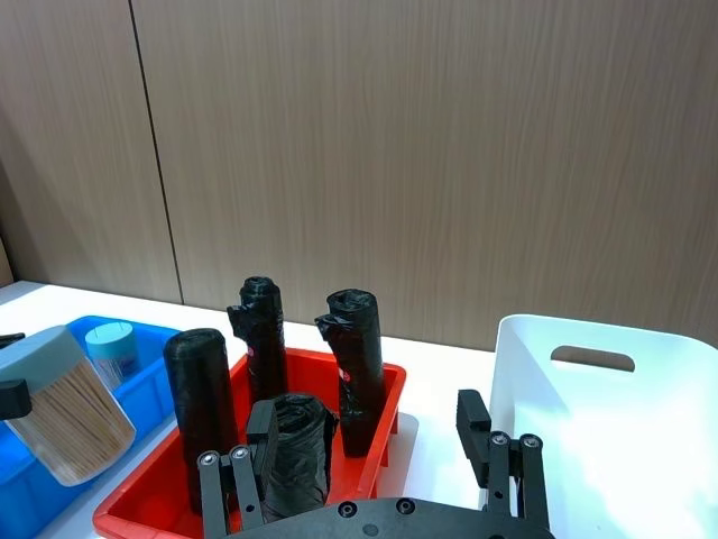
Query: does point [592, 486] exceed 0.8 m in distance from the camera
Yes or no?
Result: no
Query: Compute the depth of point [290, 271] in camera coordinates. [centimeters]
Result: 67.1
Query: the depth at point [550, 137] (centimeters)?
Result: 49.8
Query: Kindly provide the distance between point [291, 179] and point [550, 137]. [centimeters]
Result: 33.4
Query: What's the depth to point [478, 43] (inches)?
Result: 19.2
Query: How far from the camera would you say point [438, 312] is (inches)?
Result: 24.4
